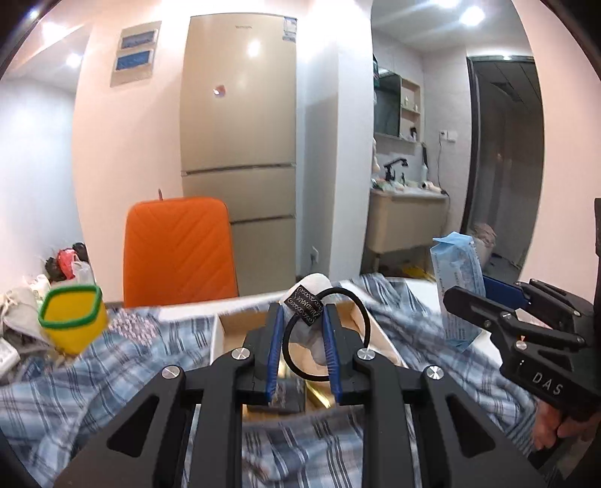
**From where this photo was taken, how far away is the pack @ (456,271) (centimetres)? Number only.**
13.3

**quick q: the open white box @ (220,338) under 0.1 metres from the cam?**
Nope.

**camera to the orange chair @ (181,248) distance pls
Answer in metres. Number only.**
0.572

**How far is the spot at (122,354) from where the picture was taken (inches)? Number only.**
9.3

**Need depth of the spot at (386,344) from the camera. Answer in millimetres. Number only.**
295

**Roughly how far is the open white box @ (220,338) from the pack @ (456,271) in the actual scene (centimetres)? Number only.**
31.4

